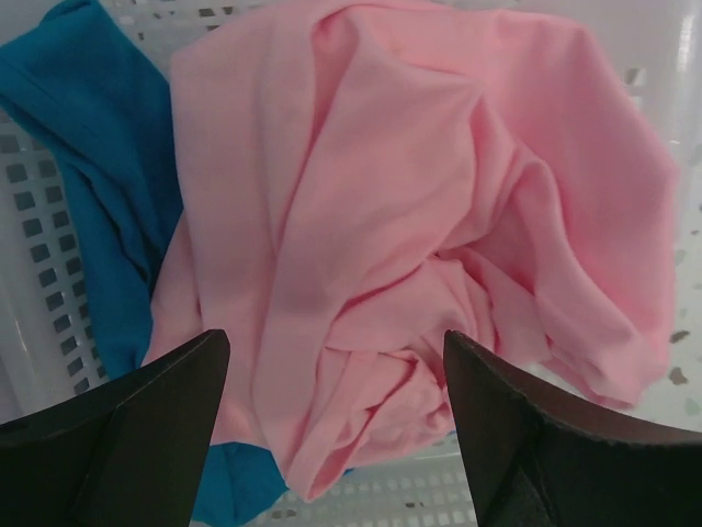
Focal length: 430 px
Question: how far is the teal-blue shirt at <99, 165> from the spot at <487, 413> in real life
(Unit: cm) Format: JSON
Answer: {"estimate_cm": 15.9}

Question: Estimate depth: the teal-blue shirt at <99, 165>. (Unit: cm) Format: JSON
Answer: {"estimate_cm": 16.0}

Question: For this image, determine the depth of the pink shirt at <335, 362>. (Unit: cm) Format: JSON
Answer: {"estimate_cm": 21.2}

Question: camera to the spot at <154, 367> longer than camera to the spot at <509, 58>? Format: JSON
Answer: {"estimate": false}

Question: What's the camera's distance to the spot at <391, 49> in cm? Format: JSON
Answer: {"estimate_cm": 16.3}

